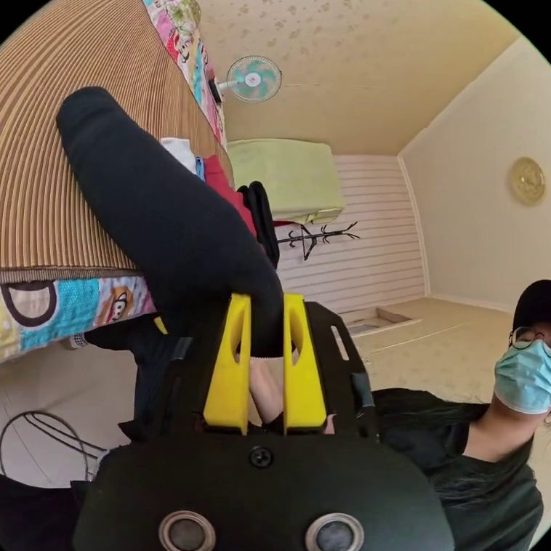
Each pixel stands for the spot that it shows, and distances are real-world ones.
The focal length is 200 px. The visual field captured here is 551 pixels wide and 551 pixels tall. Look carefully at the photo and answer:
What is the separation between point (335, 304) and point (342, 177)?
181.8 centimetres

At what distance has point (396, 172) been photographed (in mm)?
2701

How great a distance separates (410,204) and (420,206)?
7.75 inches

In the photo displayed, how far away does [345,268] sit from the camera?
2706 mm

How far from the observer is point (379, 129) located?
2.07 meters

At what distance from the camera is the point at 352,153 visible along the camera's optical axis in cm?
267.6

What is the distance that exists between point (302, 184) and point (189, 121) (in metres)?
1.81

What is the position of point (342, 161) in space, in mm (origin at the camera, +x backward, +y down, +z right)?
(-2724, -1717, 995)

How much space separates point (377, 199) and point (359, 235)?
2.174 feet

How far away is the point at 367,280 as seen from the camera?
270.9 cm

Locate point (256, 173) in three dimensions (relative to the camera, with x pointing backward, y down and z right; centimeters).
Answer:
(-222.3, -118.5, -21.6)

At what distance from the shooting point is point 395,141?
2.30m

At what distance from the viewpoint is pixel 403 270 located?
2713 millimetres

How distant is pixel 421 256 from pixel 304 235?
6.187ft

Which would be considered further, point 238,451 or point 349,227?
point 349,227

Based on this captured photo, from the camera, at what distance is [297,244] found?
2.65m

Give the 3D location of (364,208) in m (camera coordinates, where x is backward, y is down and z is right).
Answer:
(-2.719, -0.969, 1.270)

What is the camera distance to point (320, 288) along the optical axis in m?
2.71

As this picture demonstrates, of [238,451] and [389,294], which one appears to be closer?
[238,451]

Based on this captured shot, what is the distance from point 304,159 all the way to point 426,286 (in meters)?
2.55

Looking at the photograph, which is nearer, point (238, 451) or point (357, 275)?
point (238, 451)
